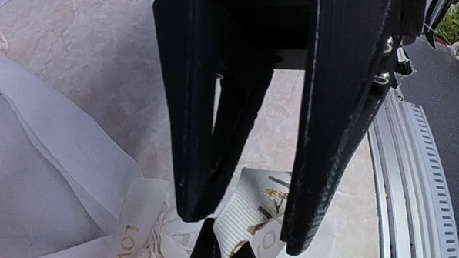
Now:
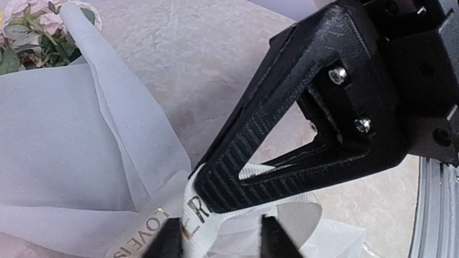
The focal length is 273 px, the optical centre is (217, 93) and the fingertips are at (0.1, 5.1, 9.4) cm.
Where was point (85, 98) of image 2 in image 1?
[14, 135]
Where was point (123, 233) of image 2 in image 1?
out of view
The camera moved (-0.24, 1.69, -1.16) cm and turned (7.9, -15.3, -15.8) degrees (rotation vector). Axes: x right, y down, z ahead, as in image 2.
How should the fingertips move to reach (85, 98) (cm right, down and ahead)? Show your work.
Match in image 1: (14, 135)
Lens distortion: too large to triangulate
Depth: about 23.3 cm
Right of the camera: about -12.3 cm
Down from the camera: about 0.5 cm
From the fingertips = (right, down, depth) - fingertips = (-12.3, 0.5, 23.3) - (0.1, 5.1, 9.4) = (-12.4, -4.6, 13.9) cm
If I closed now, would that point be between the fingertips? no
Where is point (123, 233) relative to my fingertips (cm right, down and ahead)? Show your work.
Match in image 1: out of view, so can't triangulate
Depth: about 15.7 cm
Right of the camera: about -6.3 cm
Down from the camera: about 9.3 cm
From the fingertips = (right, down, depth) - fingertips = (-6.3, 9.3, 15.7) - (0.1, 5.1, 9.4) = (-6.4, 4.2, 6.3) cm
If I closed now, would that point be between the fingertips? no
